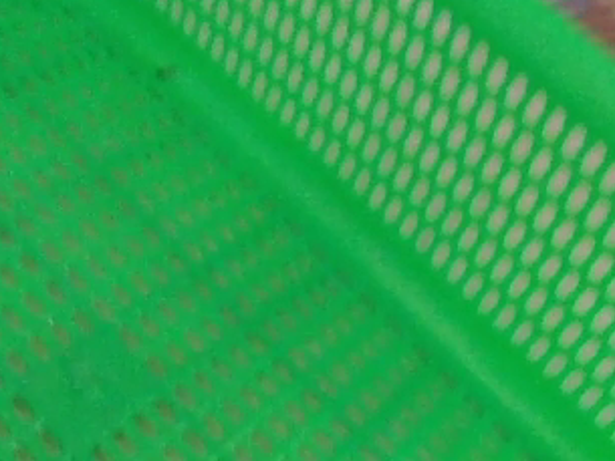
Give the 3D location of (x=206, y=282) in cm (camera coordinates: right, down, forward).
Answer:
(-3.0, 1.6, 24.7)

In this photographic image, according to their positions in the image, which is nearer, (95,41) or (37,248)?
(37,248)

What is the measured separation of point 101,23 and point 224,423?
15.9 cm

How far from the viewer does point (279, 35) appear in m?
0.27

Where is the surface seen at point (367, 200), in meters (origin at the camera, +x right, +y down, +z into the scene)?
(0.021, -0.010, 0.265)

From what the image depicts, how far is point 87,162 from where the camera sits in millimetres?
263

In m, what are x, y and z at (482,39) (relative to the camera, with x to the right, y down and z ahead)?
(0.049, -0.054, 0.218)

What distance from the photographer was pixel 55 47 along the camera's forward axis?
0.947ft

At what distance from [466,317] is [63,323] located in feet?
0.40

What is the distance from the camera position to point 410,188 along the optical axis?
0.25m

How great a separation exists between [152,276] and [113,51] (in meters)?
0.10

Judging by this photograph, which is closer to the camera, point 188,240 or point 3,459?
point 3,459

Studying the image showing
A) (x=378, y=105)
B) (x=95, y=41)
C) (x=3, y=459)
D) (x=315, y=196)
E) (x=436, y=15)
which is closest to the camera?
(x=3, y=459)

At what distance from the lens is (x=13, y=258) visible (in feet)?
0.78

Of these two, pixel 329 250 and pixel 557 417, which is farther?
pixel 329 250

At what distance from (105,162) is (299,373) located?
9.3 cm

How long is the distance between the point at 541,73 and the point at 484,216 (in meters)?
0.05

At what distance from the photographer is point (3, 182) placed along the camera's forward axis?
0.824 feet

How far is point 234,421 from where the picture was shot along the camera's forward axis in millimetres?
223

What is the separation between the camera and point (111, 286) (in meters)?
0.24

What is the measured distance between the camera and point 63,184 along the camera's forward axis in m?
0.26

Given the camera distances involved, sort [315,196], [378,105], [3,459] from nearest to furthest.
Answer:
[3,459], [378,105], [315,196]

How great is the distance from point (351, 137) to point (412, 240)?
3.9 centimetres
